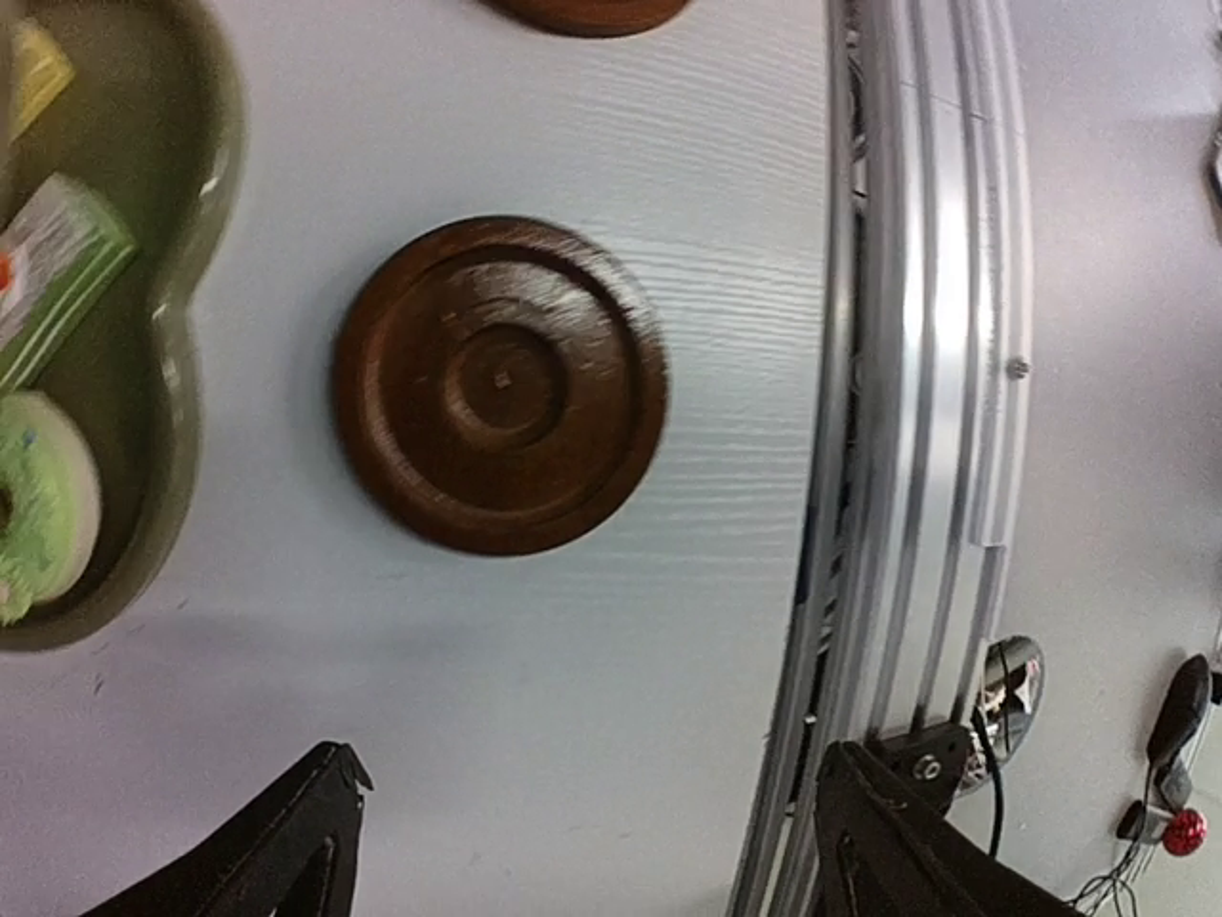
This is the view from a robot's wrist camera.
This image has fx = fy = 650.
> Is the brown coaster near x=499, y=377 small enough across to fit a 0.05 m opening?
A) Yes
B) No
B
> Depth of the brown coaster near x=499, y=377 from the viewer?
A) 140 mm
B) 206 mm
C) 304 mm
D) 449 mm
B
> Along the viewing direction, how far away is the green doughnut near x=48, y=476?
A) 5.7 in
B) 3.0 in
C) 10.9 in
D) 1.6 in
A
